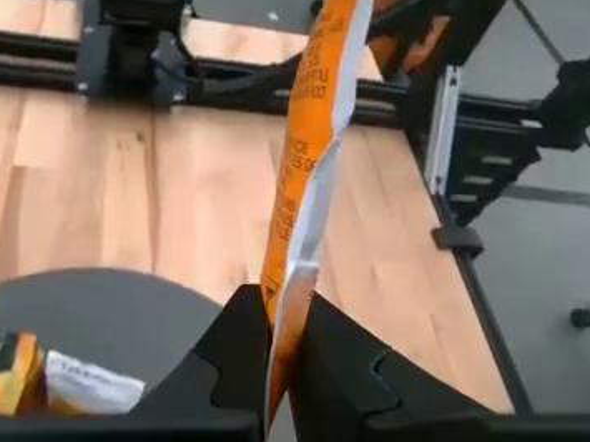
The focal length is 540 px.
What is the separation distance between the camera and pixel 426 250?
61.9 cm

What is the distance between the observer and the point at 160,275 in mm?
487

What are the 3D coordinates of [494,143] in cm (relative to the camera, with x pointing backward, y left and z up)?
(-78.4, -27.2, 10.7)

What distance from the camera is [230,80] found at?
64.7cm

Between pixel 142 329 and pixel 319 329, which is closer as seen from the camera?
pixel 319 329

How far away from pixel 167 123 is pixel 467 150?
42.1 cm

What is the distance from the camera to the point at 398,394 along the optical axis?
0.065m

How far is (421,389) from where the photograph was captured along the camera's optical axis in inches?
2.64

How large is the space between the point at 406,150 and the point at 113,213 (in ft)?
1.274

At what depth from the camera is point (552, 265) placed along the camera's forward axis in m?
1.960

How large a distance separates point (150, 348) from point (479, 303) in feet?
1.147

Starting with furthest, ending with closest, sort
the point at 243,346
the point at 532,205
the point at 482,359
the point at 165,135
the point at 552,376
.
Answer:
1. the point at 532,205
2. the point at 552,376
3. the point at 165,135
4. the point at 482,359
5. the point at 243,346

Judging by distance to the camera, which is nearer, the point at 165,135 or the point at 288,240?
the point at 288,240

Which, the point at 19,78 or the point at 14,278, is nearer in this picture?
the point at 14,278

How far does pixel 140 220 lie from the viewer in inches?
20.32

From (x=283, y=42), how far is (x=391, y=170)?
25.3cm

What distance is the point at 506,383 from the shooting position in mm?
541

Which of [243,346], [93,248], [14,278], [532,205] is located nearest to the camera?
[243,346]

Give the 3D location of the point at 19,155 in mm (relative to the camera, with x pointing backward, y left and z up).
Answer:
(-515, 280, 67)

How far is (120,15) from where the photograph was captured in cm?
51.7

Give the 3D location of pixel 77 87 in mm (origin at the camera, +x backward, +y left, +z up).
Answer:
(-570, 241, 148)

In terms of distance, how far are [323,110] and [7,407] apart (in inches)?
12.95

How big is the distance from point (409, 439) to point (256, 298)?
4.7 cm
